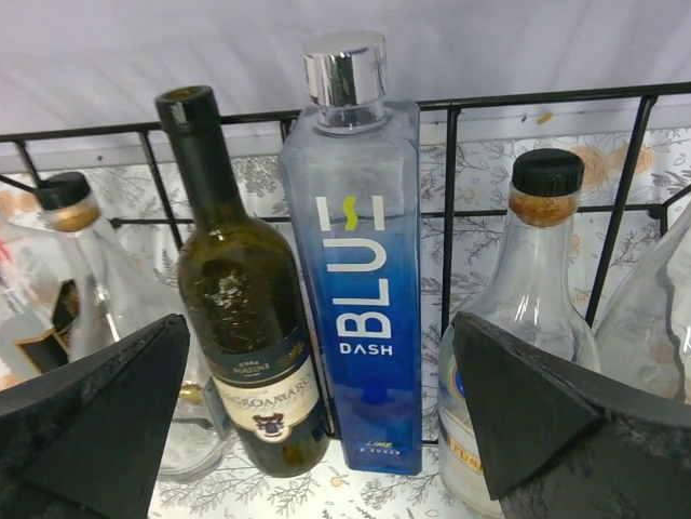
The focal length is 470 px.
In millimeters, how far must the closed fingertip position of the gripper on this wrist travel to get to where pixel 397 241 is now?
80

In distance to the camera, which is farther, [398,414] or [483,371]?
[398,414]

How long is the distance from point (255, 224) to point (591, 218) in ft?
0.963

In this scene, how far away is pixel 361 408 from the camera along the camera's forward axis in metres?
0.307

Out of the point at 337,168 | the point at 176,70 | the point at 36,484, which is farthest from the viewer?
the point at 176,70

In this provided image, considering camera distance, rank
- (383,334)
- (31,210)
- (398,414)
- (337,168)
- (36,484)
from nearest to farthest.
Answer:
(36,484), (337,168), (383,334), (398,414), (31,210)

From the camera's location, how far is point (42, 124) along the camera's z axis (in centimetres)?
45.5

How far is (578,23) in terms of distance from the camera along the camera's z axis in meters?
0.311

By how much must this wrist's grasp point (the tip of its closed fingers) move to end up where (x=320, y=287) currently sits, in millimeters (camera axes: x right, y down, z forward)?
(-5, -6, 93)

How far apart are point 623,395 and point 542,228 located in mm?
142

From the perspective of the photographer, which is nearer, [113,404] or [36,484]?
[36,484]

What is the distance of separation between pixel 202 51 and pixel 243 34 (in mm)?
40

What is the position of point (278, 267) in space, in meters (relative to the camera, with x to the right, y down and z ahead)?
(-0.040, 0.005, 0.273)

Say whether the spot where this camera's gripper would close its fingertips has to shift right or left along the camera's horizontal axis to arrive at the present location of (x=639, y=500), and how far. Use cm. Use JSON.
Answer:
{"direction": "right", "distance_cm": 4.8}

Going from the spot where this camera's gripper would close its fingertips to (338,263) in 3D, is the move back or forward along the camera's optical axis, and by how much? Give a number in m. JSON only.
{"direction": "forward", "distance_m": 0.079}

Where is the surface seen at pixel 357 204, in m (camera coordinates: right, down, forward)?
(0.005, -0.024, 0.206)

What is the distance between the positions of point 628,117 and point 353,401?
1.114 feet

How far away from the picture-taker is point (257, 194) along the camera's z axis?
46.2 cm

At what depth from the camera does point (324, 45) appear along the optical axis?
0.622ft

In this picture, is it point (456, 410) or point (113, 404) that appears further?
point (456, 410)

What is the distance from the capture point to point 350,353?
27.2cm

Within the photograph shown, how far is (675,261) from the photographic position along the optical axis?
23.6 centimetres

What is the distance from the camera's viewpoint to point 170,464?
0.369 m

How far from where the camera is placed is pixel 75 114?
0.431 meters

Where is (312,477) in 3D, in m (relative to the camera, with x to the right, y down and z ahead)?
(-0.029, 0.193, 0.409)

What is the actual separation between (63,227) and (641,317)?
32.0cm

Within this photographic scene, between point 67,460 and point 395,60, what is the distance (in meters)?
0.338
